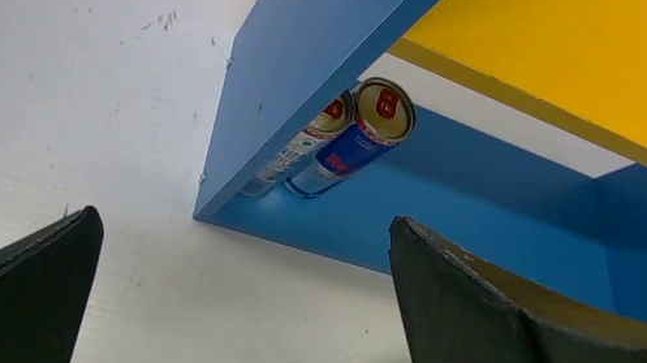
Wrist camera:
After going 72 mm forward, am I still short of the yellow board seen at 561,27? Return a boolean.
True
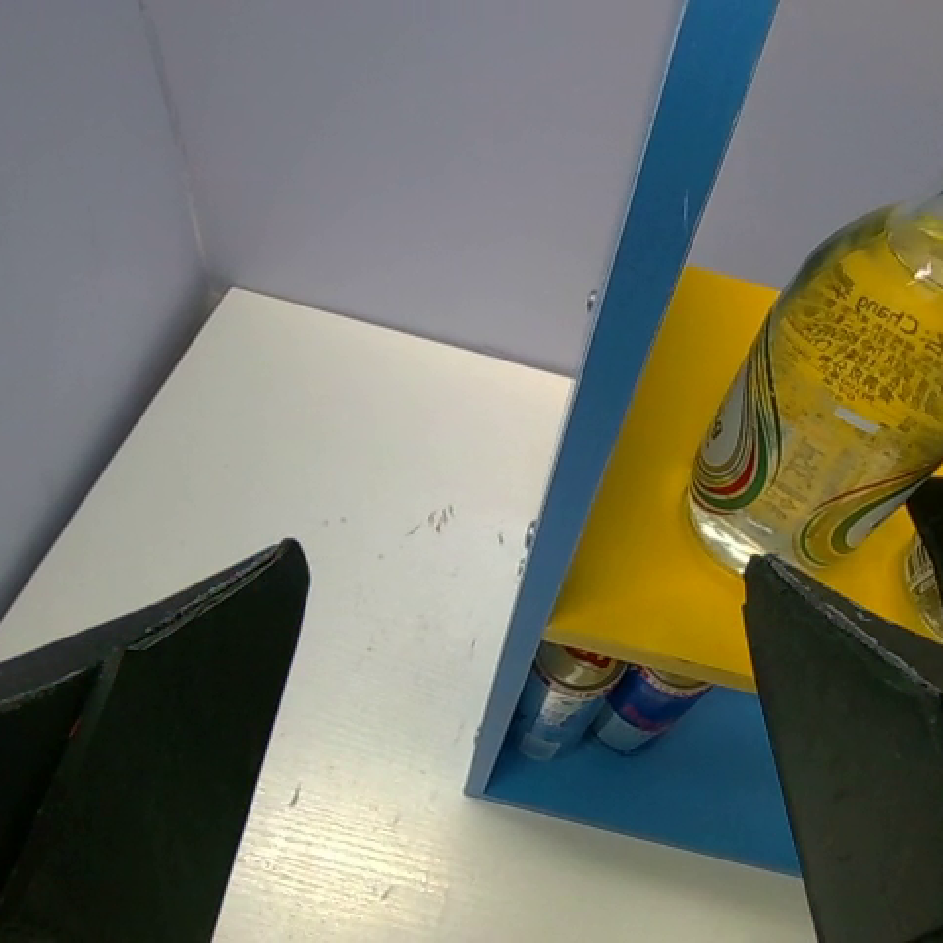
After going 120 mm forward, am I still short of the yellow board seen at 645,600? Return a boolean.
False
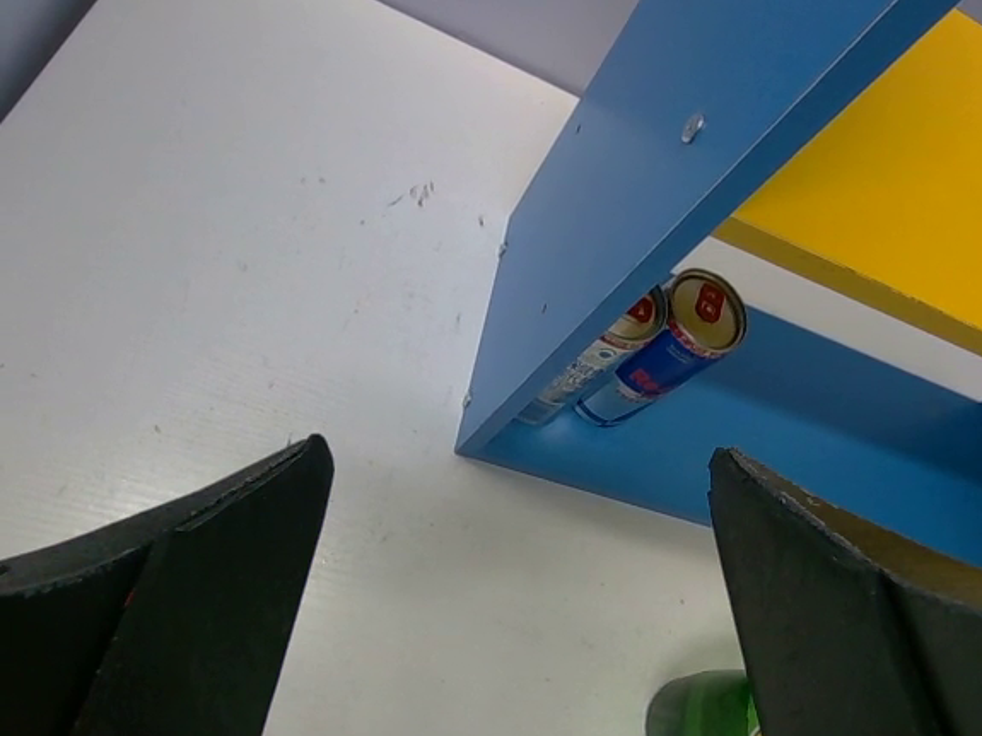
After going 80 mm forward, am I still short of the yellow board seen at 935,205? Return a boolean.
True
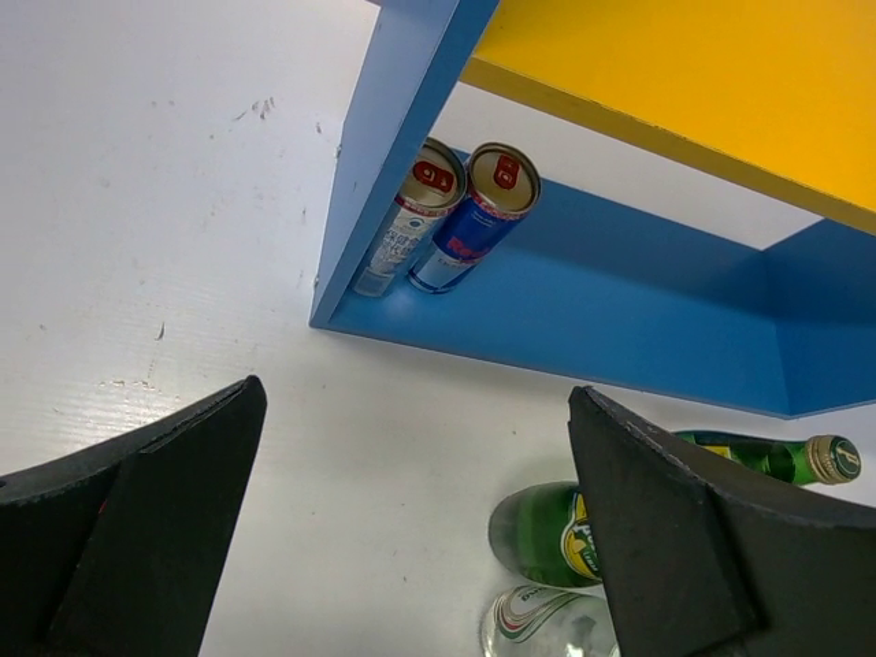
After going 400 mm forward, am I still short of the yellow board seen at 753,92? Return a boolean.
False
